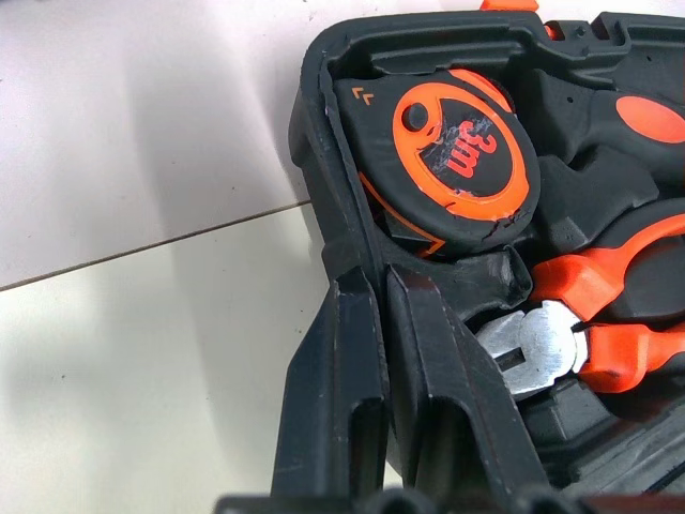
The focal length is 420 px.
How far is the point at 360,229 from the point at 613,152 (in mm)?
97

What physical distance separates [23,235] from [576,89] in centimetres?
17.8

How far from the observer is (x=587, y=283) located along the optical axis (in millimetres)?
112

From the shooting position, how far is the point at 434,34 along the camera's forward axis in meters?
0.122

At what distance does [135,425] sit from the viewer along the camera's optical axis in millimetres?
117

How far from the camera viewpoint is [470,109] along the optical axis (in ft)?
0.388

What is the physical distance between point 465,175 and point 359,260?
3.8 centimetres

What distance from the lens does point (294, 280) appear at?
0.450ft

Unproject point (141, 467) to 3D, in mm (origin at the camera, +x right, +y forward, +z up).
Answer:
(-55, 116, -58)

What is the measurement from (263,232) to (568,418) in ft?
0.337

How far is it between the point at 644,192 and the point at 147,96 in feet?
0.539

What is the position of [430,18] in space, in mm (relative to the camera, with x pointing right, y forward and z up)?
(26, 124, 71)

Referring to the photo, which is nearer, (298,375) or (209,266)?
(298,375)

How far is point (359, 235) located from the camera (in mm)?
97

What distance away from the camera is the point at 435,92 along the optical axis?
117 millimetres

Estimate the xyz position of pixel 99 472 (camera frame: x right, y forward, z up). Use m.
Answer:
(-0.066, 0.113, -0.058)

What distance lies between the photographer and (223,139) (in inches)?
5.54

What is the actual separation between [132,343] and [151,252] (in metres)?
0.027

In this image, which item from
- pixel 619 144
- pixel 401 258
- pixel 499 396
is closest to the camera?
pixel 499 396

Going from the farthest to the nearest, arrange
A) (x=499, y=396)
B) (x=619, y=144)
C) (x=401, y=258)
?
(x=619, y=144), (x=401, y=258), (x=499, y=396)

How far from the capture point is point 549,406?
0.108 metres

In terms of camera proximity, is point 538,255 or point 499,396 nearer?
point 499,396

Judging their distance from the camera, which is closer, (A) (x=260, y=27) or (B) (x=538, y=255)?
(B) (x=538, y=255)
